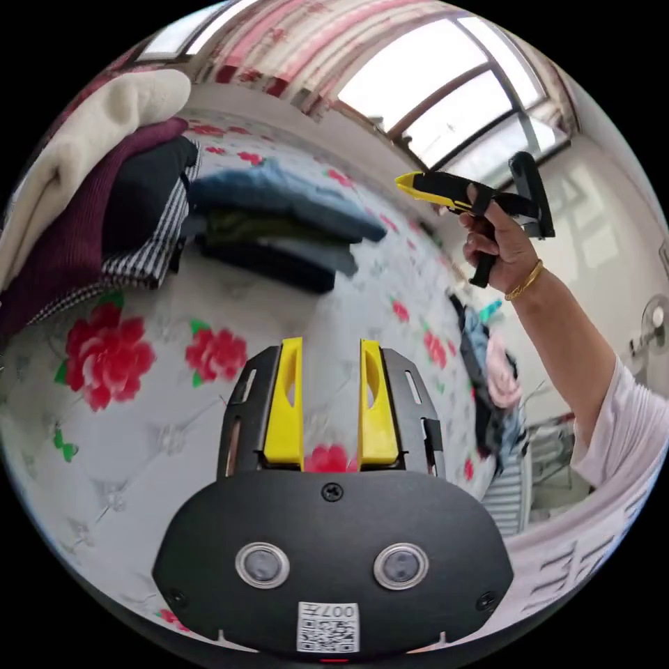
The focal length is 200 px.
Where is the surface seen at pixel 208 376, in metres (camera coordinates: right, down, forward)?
(-0.125, 0.035, 0.166)

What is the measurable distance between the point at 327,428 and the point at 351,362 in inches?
4.13

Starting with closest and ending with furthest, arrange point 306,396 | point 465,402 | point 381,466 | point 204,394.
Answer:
point 381,466 → point 204,394 → point 306,396 → point 465,402

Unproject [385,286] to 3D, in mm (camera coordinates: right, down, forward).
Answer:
(118, -132, 466)

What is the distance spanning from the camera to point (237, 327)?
20.7cm

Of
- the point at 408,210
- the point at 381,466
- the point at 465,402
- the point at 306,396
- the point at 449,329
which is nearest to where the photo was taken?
the point at 381,466

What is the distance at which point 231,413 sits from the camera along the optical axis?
0.236 feet

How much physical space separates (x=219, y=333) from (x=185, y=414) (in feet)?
0.300

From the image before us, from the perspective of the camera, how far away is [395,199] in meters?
1.274

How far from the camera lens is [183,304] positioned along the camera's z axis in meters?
0.177

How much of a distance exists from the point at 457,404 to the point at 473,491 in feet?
0.863

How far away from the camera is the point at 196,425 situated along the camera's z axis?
0.458 feet

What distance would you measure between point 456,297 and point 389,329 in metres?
0.720

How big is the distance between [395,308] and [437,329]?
0.219 m

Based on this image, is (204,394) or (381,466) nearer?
(381,466)

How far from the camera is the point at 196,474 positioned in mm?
118

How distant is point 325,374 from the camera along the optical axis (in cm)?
24.9

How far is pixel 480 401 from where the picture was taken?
57.7 centimetres

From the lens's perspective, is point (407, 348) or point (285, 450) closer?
point (285, 450)

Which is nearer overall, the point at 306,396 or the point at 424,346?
the point at 306,396

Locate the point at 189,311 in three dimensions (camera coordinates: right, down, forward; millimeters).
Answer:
(-161, -32, 179)

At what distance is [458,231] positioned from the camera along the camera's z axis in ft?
4.830
